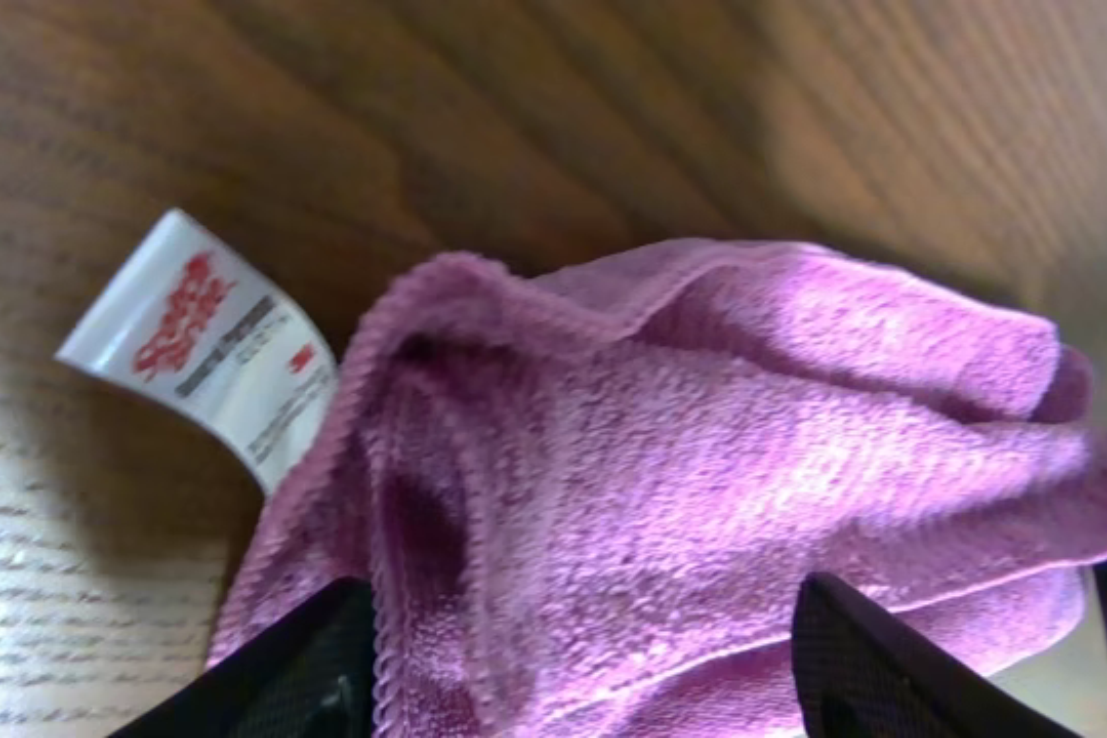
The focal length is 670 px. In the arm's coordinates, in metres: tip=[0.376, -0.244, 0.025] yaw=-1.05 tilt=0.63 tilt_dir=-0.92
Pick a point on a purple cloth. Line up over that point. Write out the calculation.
Purple cloth: pixel (597, 433)
Going straight down, the gripper lands at: (505, 545)
Error right in the picture: about 0.020 m
Error up in the picture: about 0.014 m
Picture right, in the arm's axes = (cos(yaw), sin(yaw)) = (cos(-1.05), sin(-1.05)) = (0.498, -0.867)
Picture up, in the arm's axes = (-sin(yaw), cos(yaw)) = (0.867, 0.498)
Move = error right * picture right + error up * picture up = 0.020 * (0.498, -0.867) + 0.014 * (0.867, 0.498) = (0.022, -0.010) m
Target = tip + move = (0.376, -0.244) + (0.022, -0.010) = (0.398, -0.254) m
Distance to move = sqrt(0.022^2 + (-0.010)^2) = 0.024 m
Lined up before the move (within 0.02 m)? 0.024 >= 0.02, so no
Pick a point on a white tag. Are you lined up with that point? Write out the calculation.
White tag: pixel (191, 335)
Going straight down, the gripper lands at: (505, 545)
Error right in the picture: about -0.037 m
Error up in the picture: about 0.038 m
Picture right, in the arm's axes = (cos(yaw), sin(yaw)) = (cos(-1.05), sin(-1.05)) = (0.498, -0.867)
Picture up, in the arm's axes = (-sin(yaw), cos(yaw)) = (0.867, 0.498)
Move = error right * picture right + error up * picture up = -0.037 * (0.498, -0.867) + 0.038 * (0.867, 0.498) = (0.015, 0.051) m
Target = tip + move = (0.376, -0.244) + (0.015, 0.051) = (0.391, -0.193) m
Distance to move = sqrt(0.015^2 + 0.051^2) = 0.053 m
Lined up (within 0.02 m)? 0.053 >= 0.02, so no
